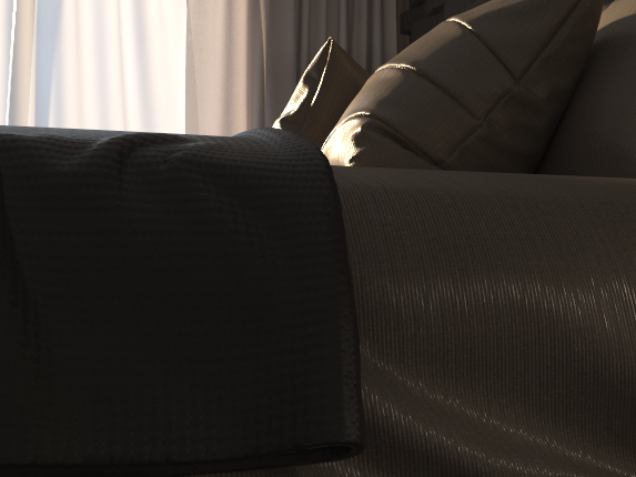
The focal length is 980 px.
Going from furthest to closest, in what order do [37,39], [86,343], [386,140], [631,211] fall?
[37,39] → [386,140] → [631,211] → [86,343]

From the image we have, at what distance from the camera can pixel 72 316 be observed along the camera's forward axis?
2.19ft

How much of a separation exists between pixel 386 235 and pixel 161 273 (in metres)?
0.18

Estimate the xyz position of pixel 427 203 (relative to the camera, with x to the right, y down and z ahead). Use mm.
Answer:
(91, -29, 809)

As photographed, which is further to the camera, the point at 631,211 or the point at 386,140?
the point at 386,140

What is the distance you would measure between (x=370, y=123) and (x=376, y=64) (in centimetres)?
308

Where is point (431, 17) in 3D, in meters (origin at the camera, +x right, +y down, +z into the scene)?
(0.49, -0.96, 4.19)

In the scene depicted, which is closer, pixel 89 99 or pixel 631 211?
pixel 631 211

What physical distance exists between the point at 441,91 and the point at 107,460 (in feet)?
3.31

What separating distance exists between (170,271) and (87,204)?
73 mm

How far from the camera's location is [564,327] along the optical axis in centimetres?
78

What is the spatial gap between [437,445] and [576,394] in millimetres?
145

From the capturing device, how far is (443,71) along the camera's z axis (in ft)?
5.03

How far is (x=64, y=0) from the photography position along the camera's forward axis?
4007 millimetres

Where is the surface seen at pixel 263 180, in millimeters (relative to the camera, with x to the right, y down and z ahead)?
(-40, -44, 750)

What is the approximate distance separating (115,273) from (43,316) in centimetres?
5

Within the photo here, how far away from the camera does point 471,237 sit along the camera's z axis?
79 cm

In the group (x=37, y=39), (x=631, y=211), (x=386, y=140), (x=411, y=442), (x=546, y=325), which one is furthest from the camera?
(x=37, y=39)

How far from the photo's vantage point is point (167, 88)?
417 centimetres

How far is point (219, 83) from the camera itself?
425 cm

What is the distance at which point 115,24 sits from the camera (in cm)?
409

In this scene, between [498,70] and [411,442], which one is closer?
[411,442]

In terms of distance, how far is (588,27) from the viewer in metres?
1.51
